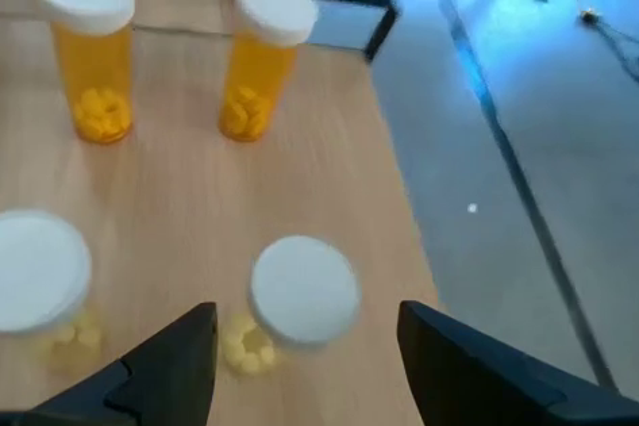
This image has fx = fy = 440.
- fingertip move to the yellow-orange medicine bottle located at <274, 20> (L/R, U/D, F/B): Left: 0.4 inches, then up: 2.9 inches, then forward: 2.2 inches.
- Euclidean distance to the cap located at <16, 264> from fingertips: 2.6 inches.
